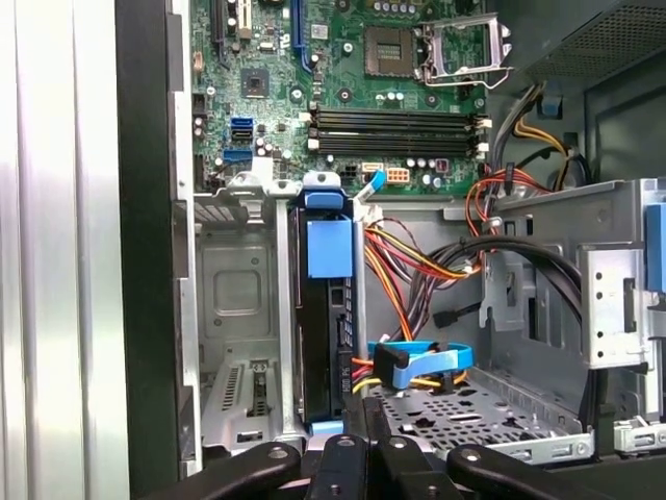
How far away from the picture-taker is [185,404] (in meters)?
0.168

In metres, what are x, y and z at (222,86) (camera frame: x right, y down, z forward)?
(-0.085, -0.130, 0.315)

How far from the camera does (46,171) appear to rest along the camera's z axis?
0.315m

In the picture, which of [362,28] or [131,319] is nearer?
[131,319]

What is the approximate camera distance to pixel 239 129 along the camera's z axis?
309 millimetres

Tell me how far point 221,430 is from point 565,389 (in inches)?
8.69

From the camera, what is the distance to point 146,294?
0.160m

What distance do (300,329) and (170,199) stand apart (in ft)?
0.263

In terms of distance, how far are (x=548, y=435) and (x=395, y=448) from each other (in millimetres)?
159

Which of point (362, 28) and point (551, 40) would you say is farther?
point (362, 28)

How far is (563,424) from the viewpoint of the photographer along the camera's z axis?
0.227 m

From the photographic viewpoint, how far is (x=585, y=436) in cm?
20.2

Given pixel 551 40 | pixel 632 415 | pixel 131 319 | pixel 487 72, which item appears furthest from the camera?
pixel 487 72

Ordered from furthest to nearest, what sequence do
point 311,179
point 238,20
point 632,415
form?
point 238,20, point 632,415, point 311,179

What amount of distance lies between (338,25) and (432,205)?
0.167 meters

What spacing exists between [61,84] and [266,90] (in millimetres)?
160

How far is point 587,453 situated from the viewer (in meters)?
0.201

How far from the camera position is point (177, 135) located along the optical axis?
0.549 feet

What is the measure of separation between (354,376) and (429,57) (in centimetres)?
27.5

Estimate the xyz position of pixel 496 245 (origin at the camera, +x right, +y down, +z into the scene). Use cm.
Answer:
(11.9, -0.8, 29.7)

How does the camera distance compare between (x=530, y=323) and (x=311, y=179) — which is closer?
(x=311, y=179)

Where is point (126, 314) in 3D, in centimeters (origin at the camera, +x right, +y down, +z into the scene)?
(-8.0, 2.3, 15.9)

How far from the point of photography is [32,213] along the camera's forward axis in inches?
12.32
